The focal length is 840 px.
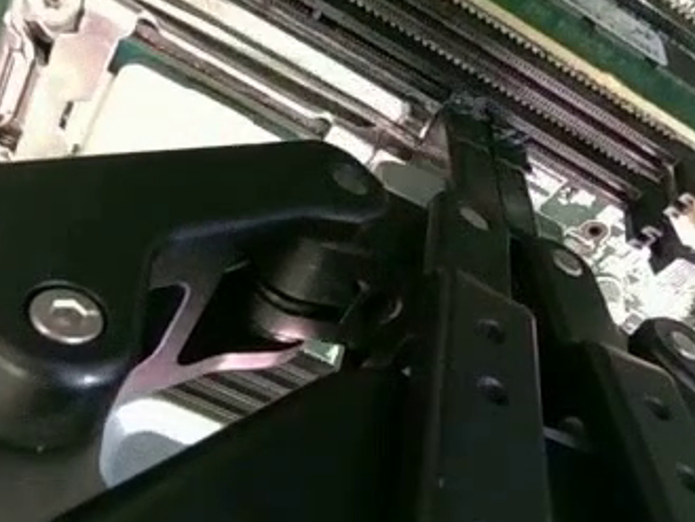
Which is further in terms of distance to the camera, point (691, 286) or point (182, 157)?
point (691, 286)

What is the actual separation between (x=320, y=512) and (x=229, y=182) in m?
0.04

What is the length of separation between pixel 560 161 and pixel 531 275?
1.84 inches

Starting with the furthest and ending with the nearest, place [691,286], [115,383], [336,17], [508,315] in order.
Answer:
[691,286] → [336,17] → [508,315] → [115,383]

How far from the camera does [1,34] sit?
156mm

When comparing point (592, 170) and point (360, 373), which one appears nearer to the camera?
point (360, 373)

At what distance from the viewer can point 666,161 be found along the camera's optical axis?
15.2 cm

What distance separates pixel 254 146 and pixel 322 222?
1.4cm

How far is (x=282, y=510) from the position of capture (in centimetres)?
6.9

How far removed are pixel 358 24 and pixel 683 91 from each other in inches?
2.18

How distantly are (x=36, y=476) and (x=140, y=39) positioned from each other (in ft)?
0.33

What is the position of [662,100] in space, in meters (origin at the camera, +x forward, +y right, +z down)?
(0.114, 0.044, -0.023)

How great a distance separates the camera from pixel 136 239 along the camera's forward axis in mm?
86

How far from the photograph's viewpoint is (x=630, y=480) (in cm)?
8.0

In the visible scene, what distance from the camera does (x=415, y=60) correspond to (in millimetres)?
146

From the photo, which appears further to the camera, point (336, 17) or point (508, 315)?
point (336, 17)

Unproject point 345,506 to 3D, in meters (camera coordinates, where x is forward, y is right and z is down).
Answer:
(0.072, 0.000, 0.021)

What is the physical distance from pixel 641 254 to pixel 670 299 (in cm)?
1.6

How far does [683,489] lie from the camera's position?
0.259 ft

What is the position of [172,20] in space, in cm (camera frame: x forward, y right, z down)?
(15.0, -3.1, -4.3)

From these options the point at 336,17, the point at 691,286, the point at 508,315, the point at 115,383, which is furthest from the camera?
the point at 691,286

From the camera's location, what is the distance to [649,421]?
0.282 ft

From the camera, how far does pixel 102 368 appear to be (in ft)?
0.24
